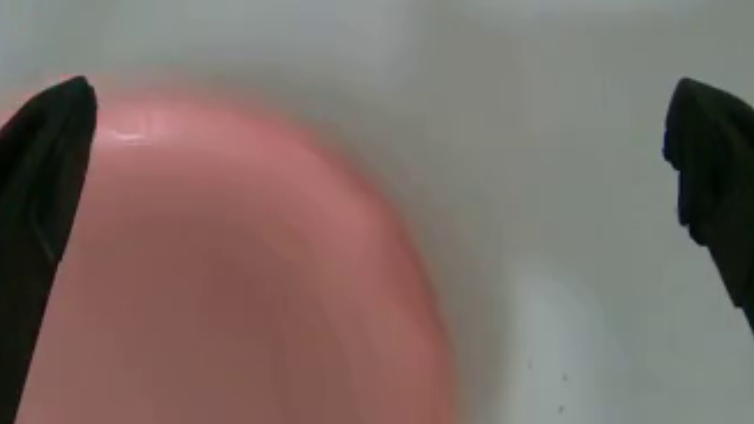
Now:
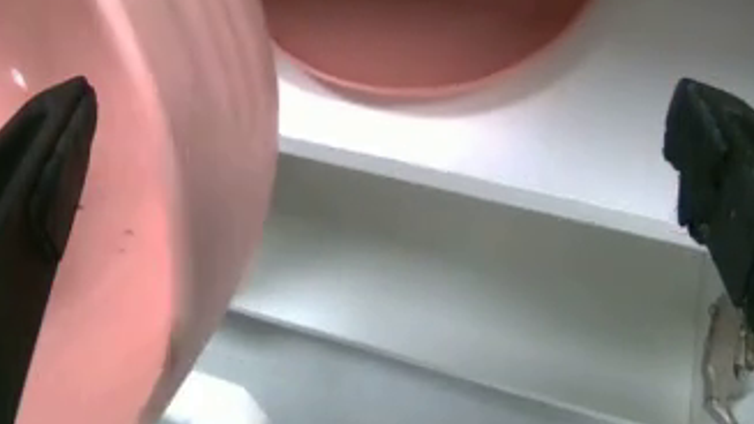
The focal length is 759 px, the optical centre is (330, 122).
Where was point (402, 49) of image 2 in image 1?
out of view
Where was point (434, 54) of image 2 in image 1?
out of view
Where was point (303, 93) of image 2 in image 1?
out of view
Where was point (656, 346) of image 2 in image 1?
out of view
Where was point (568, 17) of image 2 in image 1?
out of view
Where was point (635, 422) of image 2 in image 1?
out of view
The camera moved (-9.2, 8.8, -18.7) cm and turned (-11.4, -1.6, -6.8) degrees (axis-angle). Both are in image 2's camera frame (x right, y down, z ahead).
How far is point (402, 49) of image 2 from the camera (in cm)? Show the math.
In image 1: out of view, so can't triangulate
Depth by eye ~ 32.2 cm
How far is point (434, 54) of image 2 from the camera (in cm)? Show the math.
In image 1: out of view, so can't triangulate
Depth by eye ~ 31.8 cm
